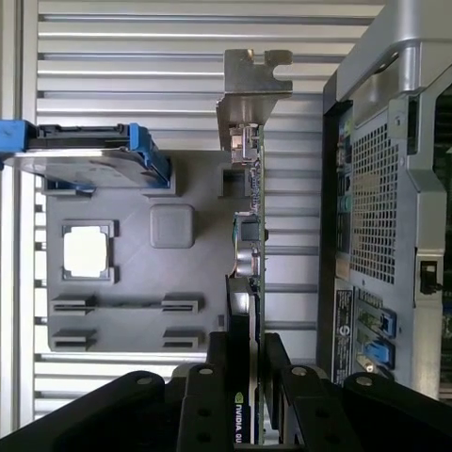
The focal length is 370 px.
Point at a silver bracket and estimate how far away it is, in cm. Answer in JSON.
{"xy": [251, 88], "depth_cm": 14.2}
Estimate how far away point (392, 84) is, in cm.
24.1
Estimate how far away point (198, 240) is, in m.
0.380
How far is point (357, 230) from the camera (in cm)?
30.9
